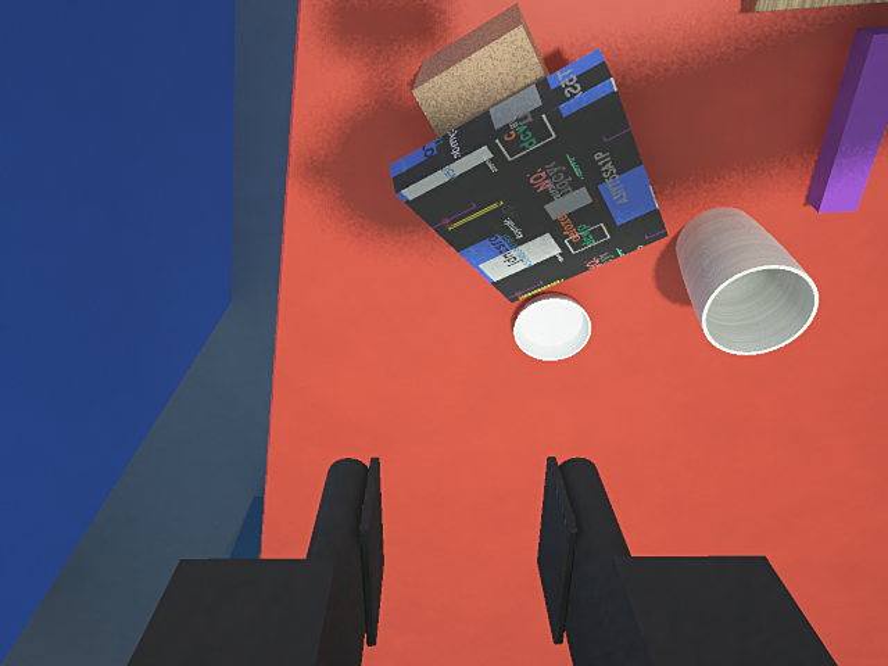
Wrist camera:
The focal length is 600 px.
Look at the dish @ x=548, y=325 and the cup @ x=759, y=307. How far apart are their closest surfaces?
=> 0.070 metres
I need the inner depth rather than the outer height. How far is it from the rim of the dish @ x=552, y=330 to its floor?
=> 0.012 metres
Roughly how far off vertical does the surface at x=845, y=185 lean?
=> 90°
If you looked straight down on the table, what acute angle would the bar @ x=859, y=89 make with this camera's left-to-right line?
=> 85°
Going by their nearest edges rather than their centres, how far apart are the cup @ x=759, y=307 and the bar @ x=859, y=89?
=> 0.031 metres
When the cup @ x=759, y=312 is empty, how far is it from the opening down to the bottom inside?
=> 0.079 metres
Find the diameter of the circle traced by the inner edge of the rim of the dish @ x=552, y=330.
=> 0.054 metres
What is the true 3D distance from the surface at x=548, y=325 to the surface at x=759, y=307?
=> 0.144 metres
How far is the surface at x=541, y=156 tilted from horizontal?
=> 31°
